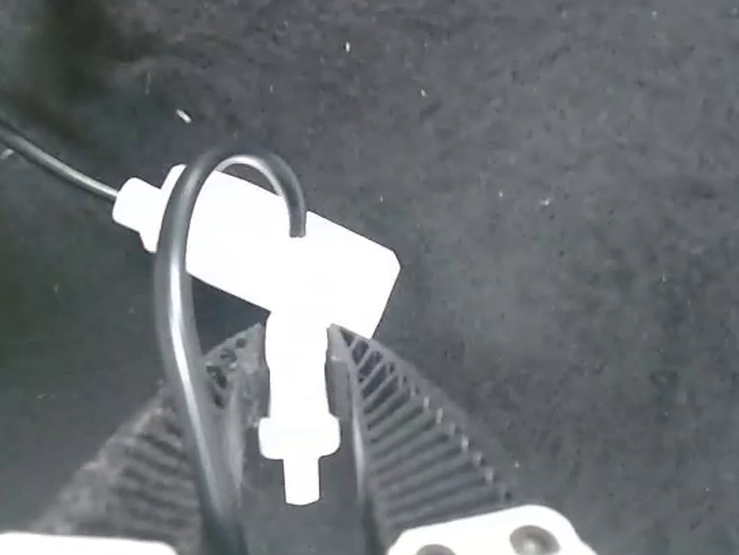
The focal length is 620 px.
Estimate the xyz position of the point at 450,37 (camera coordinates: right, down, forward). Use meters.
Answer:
(0.018, -0.054, 0.140)

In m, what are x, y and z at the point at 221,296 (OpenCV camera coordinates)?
(-0.035, 0.005, 0.147)

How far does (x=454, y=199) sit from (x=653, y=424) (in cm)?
7.8

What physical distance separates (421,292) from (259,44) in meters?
0.069

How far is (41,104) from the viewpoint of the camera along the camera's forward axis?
0.444ft

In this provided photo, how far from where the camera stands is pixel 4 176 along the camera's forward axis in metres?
0.138

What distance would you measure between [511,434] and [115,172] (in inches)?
4.56

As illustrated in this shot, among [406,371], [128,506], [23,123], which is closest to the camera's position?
[128,506]

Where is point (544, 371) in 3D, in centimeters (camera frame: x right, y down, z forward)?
(4.4, 2.3, 15.8)

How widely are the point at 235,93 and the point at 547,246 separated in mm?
82

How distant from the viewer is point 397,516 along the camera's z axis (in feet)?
0.271

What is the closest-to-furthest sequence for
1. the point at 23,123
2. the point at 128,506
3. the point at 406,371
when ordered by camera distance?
1. the point at 128,506
2. the point at 406,371
3. the point at 23,123

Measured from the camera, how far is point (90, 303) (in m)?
0.145

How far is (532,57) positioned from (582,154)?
2.5 cm

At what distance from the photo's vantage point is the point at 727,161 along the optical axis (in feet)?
0.498

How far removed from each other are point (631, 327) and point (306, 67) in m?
0.101

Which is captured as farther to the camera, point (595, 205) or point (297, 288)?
point (595, 205)

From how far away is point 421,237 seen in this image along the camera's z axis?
0.487 feet

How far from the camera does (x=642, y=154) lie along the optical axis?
0.491 ft

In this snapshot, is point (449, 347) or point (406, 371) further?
point (449, 347)

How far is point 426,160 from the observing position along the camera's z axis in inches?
5.72

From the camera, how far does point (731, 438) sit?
16.6 cm

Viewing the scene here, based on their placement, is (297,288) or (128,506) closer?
(128,506)
